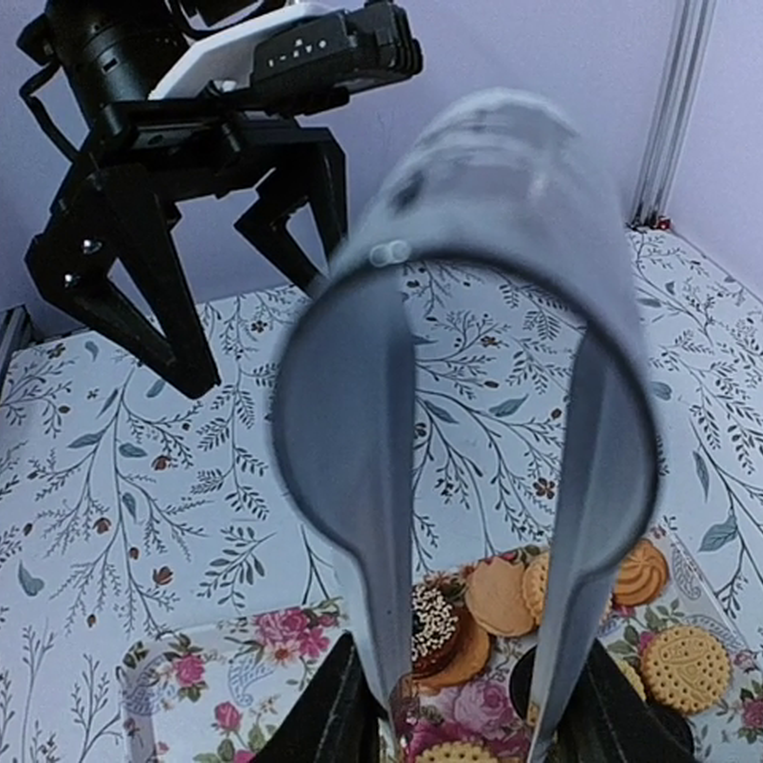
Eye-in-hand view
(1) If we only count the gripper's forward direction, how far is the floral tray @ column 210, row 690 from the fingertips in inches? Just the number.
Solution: 2.5
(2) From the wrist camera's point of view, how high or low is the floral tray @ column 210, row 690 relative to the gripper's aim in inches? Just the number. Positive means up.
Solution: -5.3
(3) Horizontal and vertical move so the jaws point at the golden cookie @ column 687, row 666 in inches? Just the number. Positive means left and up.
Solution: -4.3, -5.2
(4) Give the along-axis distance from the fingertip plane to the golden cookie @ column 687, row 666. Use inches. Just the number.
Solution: 3.1
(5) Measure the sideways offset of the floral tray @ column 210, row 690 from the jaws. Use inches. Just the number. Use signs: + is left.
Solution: 4.7
